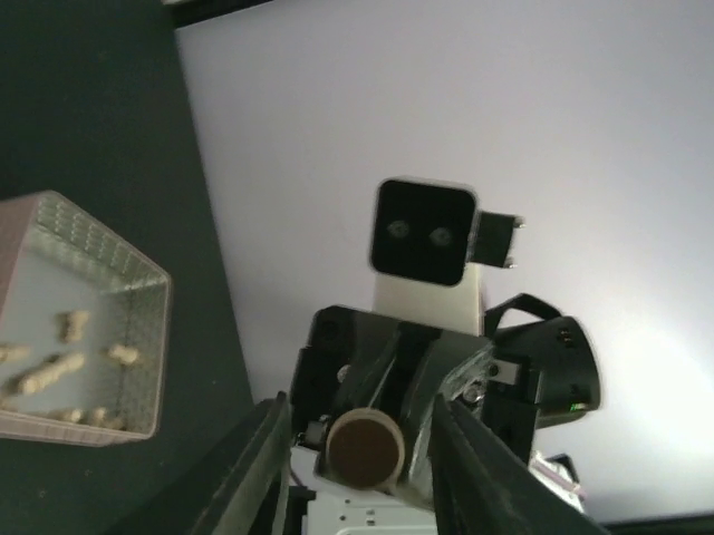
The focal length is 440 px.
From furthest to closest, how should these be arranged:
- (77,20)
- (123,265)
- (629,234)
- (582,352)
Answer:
(629,234)
(77,20)
(123,265)
(582,352)

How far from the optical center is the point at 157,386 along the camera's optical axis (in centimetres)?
42.5

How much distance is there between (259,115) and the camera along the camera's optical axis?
773mm

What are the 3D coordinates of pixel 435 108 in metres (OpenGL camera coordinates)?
(0.130, 0.273, -0.735)

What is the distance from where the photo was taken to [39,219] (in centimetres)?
36.3

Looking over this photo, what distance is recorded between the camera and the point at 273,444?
0.078 metres

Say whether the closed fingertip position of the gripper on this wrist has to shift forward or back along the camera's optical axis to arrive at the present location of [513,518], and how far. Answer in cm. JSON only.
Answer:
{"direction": "back", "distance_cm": 4.5}

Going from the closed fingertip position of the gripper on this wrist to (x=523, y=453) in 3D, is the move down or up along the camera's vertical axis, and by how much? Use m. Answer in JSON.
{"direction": "down", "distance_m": 0.044}

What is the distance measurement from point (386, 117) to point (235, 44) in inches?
11.96

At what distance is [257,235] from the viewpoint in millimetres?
780

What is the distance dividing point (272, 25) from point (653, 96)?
2.109 feet

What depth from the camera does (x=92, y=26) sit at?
20.13 inches

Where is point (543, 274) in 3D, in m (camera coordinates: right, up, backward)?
(0.306, -0.007, -0.722)

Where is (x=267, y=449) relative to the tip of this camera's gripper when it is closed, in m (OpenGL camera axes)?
(-0.016, 0.003, 0.022)

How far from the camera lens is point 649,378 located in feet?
2.329

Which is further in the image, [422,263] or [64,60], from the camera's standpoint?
[64,60]

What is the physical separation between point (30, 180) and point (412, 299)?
38.2 centimetres

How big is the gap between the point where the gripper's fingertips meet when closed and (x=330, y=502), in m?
0.426

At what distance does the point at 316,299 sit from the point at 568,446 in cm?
49.5

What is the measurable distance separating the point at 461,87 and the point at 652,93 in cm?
29.7

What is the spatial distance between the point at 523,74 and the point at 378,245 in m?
0.665

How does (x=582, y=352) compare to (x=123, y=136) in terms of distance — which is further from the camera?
(x=123, y=136)

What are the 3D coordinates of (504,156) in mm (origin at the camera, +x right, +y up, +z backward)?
(242, 189, -721)

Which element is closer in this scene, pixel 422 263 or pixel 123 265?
pixel 422 263

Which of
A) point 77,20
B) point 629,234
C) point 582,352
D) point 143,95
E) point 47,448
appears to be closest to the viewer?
point 582,352

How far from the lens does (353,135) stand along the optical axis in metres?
0.754

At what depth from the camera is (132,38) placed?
59.5 cm
